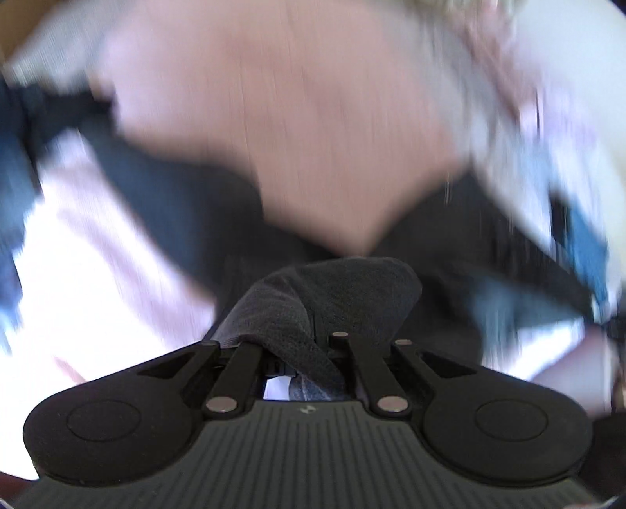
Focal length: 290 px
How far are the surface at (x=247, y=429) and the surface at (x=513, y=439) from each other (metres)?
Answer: It's about 0.057 m.
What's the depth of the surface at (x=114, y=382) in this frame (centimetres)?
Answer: Roughly 6.1 cm from the viewpoint.
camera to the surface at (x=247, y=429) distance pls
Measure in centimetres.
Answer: Depth: 5.4 cm.
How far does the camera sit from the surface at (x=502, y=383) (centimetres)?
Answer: Roughly 6.2 cm from the viewpoint.
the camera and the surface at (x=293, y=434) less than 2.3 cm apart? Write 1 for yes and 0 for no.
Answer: 0
